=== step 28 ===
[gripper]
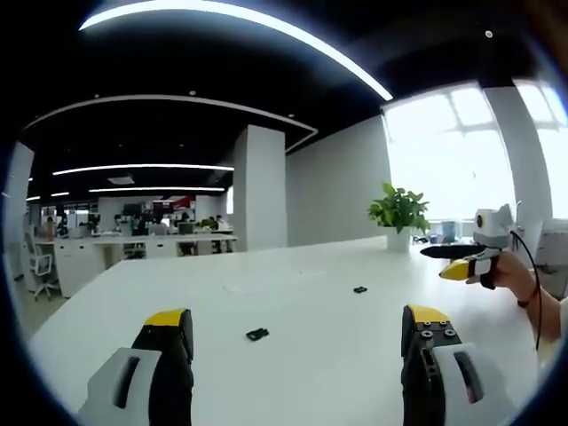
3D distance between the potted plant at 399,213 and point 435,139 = 1691 mm
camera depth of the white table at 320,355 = 176 mm
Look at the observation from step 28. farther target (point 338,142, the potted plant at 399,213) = Point 338,142
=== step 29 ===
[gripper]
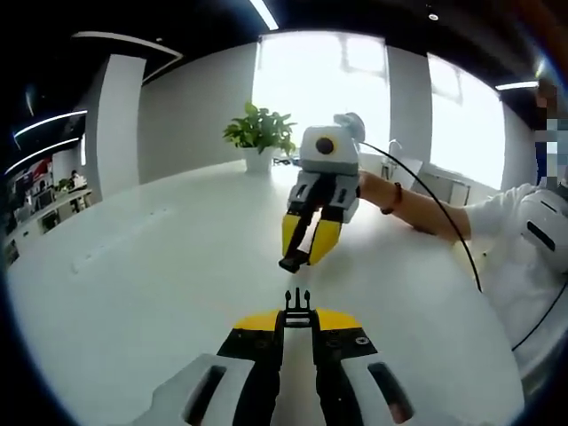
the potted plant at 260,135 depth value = 791 mm
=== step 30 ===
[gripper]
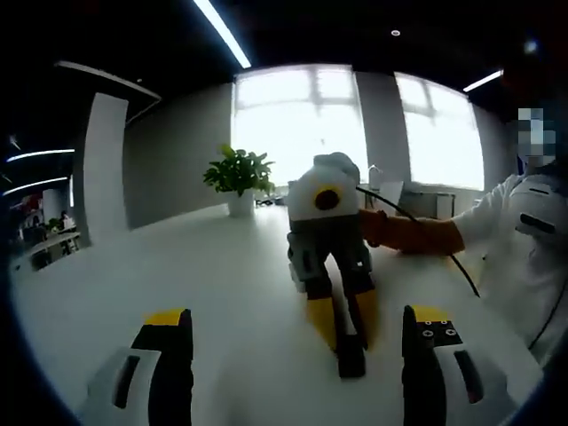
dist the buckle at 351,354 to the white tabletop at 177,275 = 283 mm
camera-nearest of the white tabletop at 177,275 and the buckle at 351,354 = The buckle
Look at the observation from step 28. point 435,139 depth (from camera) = 1587 mm
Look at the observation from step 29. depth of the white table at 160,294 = 146 mm
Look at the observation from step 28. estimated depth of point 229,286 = 422 mm
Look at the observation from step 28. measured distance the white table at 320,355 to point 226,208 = 5029 mm
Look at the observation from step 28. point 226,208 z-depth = 4847 mm
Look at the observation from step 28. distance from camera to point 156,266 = 569 mm
